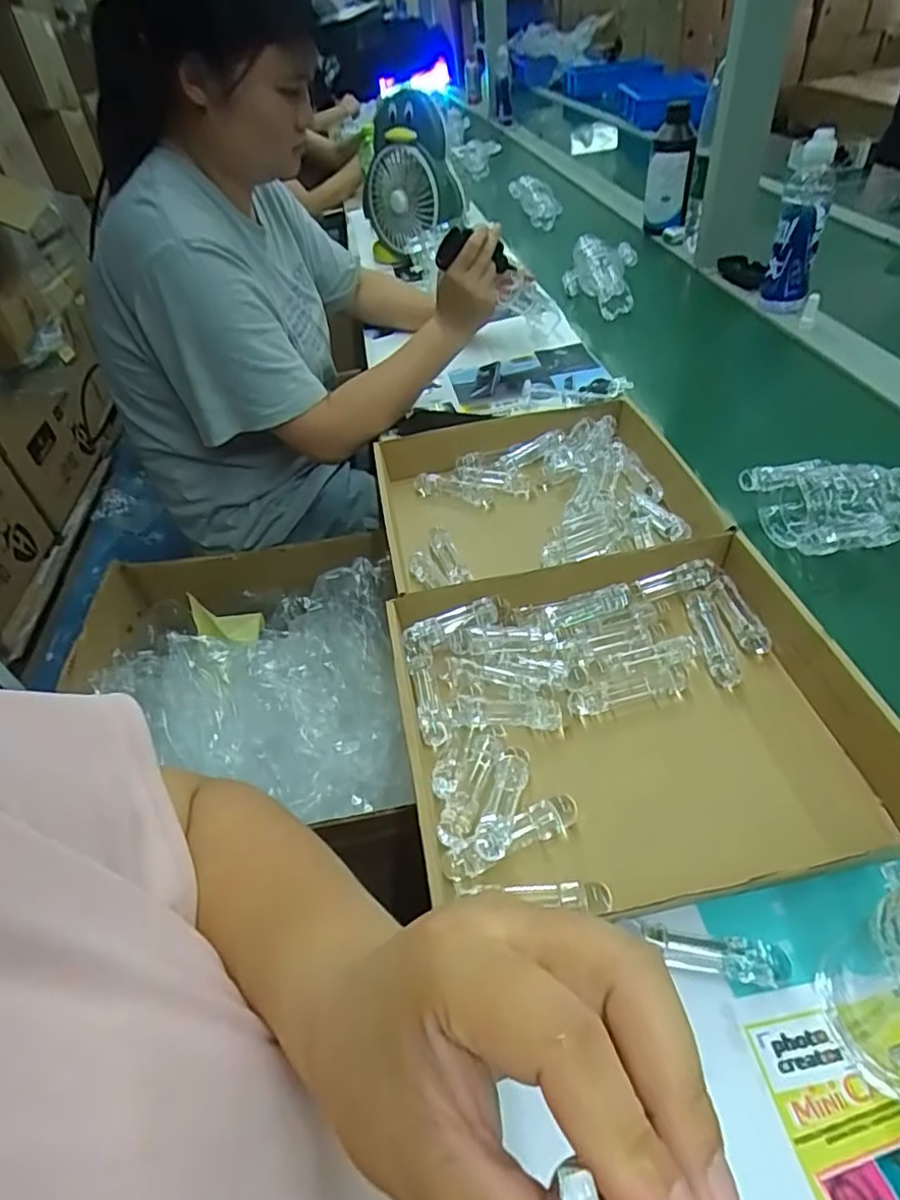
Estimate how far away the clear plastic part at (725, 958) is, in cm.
36.4
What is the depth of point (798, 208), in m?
0.92
